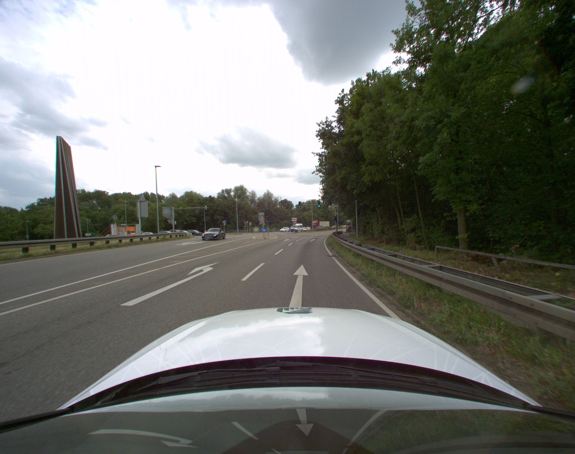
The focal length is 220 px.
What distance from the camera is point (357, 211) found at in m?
29.4

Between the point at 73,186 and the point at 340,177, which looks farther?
the point at 73,186

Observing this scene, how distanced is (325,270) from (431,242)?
7.70 metres

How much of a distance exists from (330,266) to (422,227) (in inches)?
340

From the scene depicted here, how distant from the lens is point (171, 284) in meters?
5.61

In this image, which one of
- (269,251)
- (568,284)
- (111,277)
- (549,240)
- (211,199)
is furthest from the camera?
(211,199)

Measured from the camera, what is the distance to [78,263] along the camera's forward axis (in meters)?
9.14

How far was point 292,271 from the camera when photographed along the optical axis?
7381 mm

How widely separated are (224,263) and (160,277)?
2697mm

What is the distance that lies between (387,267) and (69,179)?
36.1m

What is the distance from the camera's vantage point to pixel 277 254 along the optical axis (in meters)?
12.0

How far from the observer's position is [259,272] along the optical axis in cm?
706

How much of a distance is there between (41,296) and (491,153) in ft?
46.7

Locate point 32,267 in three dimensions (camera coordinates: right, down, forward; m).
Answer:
(-9.70, 1.54, 8.05)

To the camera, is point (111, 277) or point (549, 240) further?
point (549, 240)

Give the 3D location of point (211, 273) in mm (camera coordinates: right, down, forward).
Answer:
(-2576, 1525, 6902)

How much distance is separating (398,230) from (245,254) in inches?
434

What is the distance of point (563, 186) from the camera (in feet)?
24.0

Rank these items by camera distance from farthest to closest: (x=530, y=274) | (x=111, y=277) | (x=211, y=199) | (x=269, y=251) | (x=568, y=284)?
1. (x=211, y=199)
2. (x=269, y=251)
3. (x=111, y=277)
4. (x=530, y=274)
5. (x=568, y=284)

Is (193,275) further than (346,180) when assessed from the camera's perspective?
No

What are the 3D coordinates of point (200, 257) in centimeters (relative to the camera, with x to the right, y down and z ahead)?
(-464, 157, 1098)

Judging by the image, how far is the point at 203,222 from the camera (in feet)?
235

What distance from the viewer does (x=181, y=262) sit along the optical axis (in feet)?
29.8
